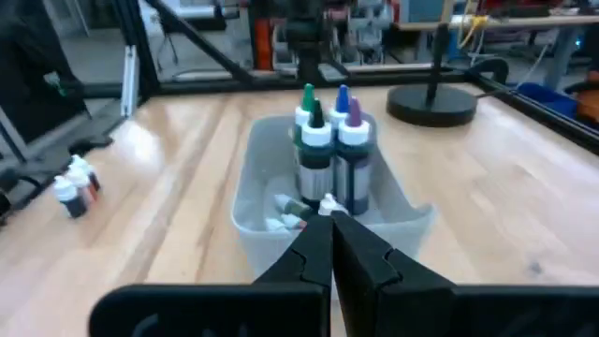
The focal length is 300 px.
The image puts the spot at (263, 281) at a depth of 59 mm.
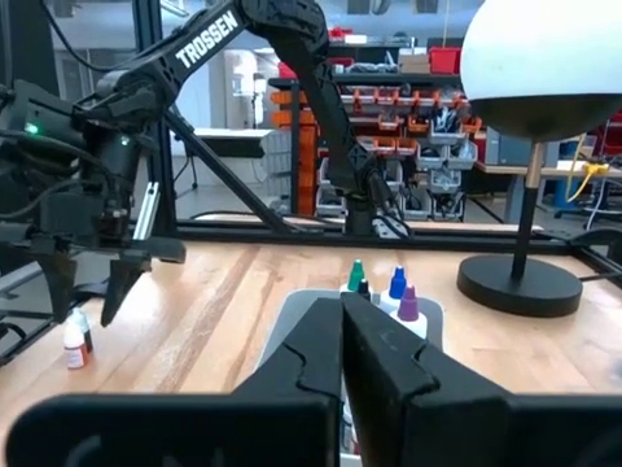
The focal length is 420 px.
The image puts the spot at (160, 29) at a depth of 672 mm.
